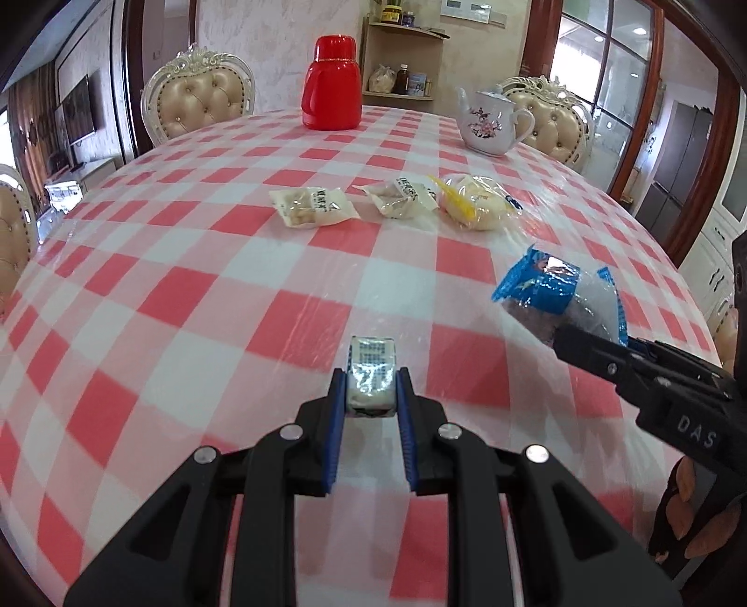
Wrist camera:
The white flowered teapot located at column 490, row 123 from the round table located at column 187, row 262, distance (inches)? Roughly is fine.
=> About 23 inches
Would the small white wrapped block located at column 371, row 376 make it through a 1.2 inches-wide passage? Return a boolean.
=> True
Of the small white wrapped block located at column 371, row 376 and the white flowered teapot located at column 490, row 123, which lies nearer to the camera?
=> The small white wrapped block
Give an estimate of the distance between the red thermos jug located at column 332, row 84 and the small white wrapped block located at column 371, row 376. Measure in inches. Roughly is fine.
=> About 24 inches
